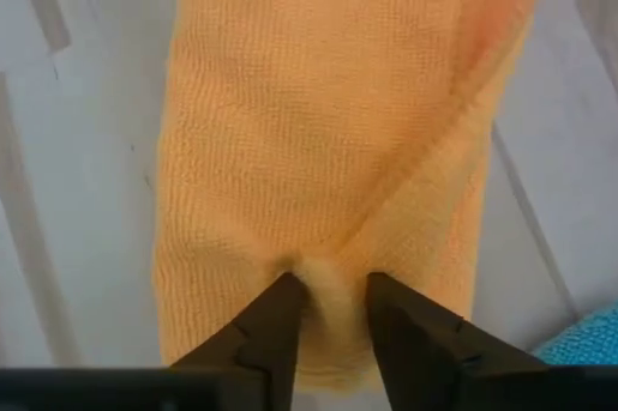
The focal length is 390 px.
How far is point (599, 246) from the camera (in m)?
0.134
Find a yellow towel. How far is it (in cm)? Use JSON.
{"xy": [333, 94], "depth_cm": 12.4}
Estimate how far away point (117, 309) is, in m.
0.137
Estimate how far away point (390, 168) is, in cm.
12.3
